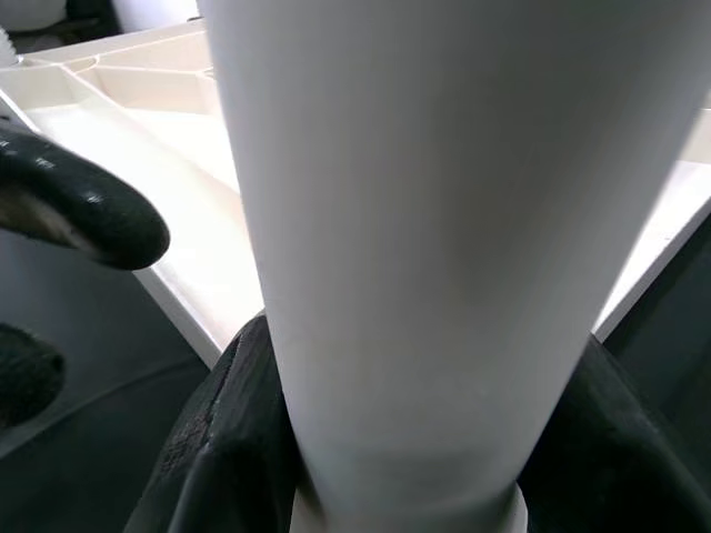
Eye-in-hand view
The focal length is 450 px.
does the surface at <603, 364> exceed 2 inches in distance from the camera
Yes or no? yes
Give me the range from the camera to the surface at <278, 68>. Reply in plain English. Close to 1.7 inches.
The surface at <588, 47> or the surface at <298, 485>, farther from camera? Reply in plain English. The surface at <298, 485> sits farther back.
